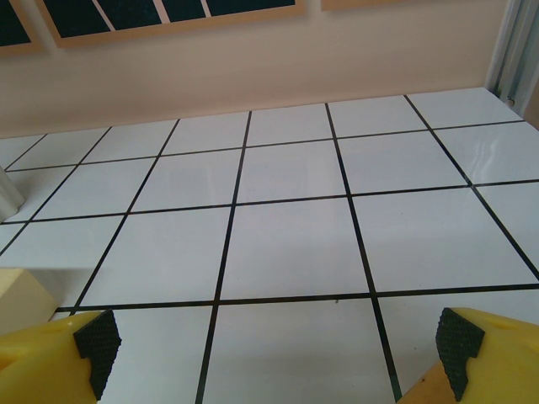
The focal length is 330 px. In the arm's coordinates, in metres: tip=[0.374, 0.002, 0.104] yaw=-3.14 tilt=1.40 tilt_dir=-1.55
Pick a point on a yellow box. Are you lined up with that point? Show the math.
Yellow box: at (21, 299)
Where the gripper would land, going straight down: below the picture
Gap right in the picture: about -0.164 m
Gap up in the picture: about 0.073 m
Picture right, in the arm's axes = (cos(yaw), sin(yaw)) = (cos(-3.14), sin(-3.14)) = (-1.000, -0.002)
Picture up, in the arm's axes = (-sin(yaw), cos(yaw)) = (0.002, -1.000)
Move = gap right * picture right + gap up * picture up = -0.164 * (-1.000, -0.002) + 0.073 * (0.002, -1.000) = (0.164, -0.073) m
Goal = tip + move = (0.374, 0.002) + (0.164, -0.073) = (0.538, -0.071) m
Length of the move = sqrt(0.164^2 + (-0.073)^2) = 0.180 m
Lined up (within 0.02 m)? 0.180 >= 0.02, so no
